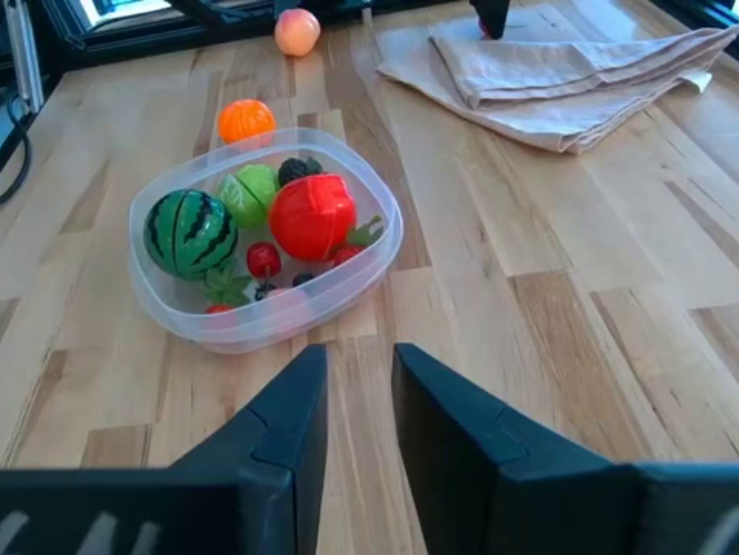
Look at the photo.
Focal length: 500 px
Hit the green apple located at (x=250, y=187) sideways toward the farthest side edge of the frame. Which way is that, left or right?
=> right
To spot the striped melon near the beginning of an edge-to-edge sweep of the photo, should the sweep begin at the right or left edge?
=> left
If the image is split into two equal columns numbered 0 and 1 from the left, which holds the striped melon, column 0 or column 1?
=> column 0
